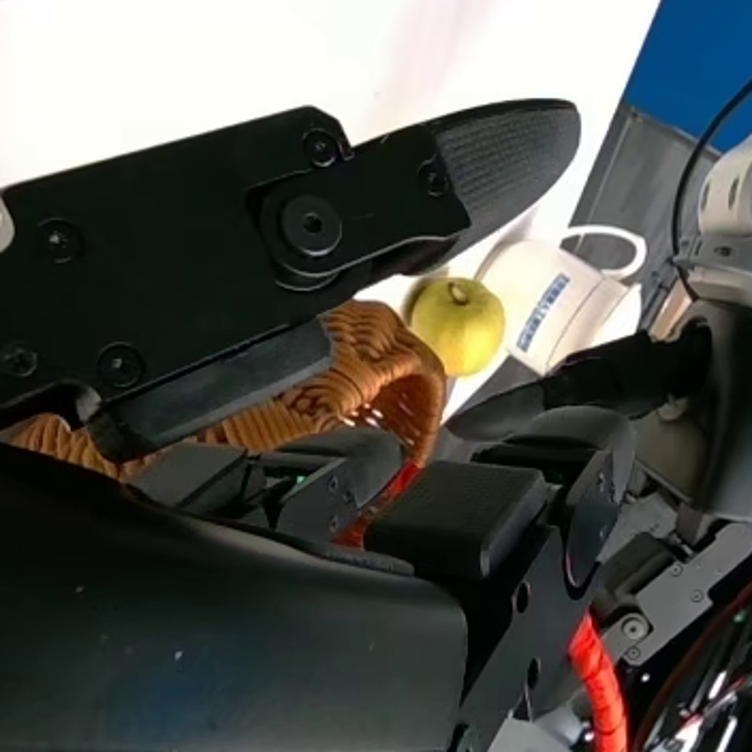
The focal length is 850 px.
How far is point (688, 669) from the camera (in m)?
5.124
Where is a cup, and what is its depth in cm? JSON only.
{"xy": [571, 306], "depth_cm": 54.5}
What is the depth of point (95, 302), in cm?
7.4
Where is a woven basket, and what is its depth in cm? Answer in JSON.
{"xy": [385, 381], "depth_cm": 23.5}
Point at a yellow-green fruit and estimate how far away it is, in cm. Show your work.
Location: (456, 312)
Edge pixels: (429, 284), (491, 358)
Apparent size = sqrt((491 - 429)^2 + (358 - 284)^2) = 97 px
Physical size: about 5.7 cm
Depth = focal length * physical size / apparent size = 850 * 5.7 / 97 = 49.9 cm
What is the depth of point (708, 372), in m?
0.318
